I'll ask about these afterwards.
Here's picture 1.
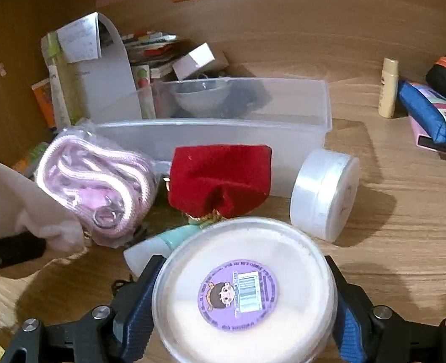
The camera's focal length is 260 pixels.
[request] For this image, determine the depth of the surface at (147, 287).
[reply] 3.5 in, roughly.
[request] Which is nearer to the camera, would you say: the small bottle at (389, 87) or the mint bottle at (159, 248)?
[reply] The mint bottle.
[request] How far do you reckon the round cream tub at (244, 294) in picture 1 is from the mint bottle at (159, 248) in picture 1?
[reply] About 3.7 in.
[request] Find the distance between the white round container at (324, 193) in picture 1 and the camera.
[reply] Close to 6.0 in.
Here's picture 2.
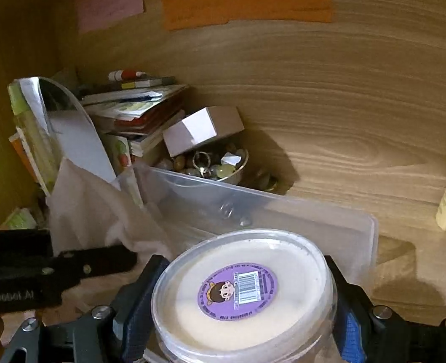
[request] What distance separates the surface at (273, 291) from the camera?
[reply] Maybe 3.3 in.
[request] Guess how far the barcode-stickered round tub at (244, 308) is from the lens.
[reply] Maybe 3.2 in.
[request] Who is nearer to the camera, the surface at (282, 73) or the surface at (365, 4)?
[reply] Should be the surface at (365, 4).
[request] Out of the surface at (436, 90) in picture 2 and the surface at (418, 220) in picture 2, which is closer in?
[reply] Should be the surface at (436, 90) in picture 2.
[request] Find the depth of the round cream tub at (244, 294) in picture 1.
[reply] Somewhere near 3.3 in.
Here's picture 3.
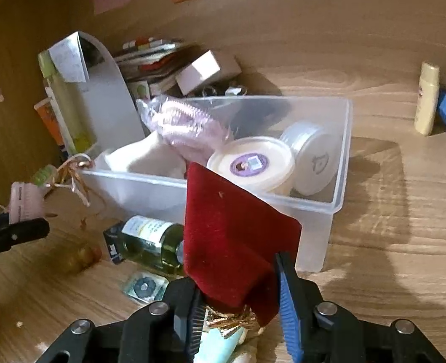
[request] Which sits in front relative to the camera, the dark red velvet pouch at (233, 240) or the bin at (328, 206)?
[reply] Going with the dark red velvet pouch.
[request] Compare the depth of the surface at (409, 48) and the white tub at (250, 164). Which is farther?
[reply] Looks like the surface at (409, 48).
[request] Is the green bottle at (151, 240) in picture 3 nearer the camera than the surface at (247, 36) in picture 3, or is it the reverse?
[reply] The green bottle at (151, 240) in picture 3 is the nearer one.
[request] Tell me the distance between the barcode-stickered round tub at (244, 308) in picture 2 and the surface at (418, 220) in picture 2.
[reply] Somewhere around 11.4 in.
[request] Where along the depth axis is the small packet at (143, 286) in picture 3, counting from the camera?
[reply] It's about 7.4 in away.
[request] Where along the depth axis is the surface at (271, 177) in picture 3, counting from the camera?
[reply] Somewhere near 6.8 in.
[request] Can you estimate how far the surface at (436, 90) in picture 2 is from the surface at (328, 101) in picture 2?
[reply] About 5.2 in.
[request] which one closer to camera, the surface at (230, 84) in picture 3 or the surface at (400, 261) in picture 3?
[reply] The surface at (400, 261) in picture 3, it seems.
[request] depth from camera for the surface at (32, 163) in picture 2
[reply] Roughly 12.1 in from the viewpoint.
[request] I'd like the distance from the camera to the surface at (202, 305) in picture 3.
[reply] That's 3.4 in.
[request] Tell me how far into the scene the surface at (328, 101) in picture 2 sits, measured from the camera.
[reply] I'd say 10.7 in.
